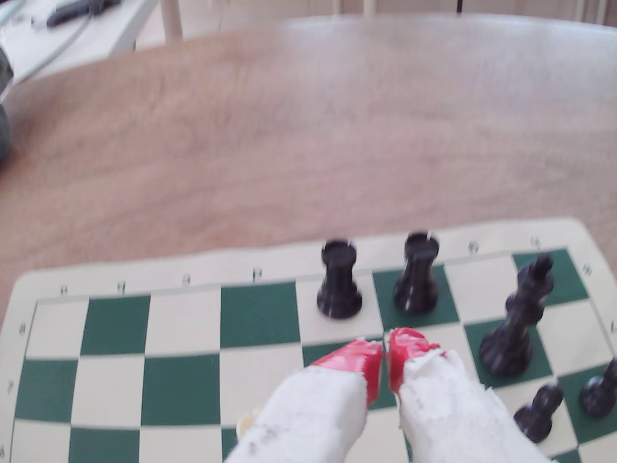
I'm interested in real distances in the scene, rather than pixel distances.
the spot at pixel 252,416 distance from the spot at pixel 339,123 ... 21.8cm
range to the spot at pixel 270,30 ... 49.4cm
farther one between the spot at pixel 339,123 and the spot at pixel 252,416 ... the spot at pixel 339,123
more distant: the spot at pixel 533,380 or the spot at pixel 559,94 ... the spot at pixel 559,94
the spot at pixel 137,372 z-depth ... 22.7cm
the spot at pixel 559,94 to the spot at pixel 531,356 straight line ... 27.2cm
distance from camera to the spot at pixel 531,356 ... 21.7cm
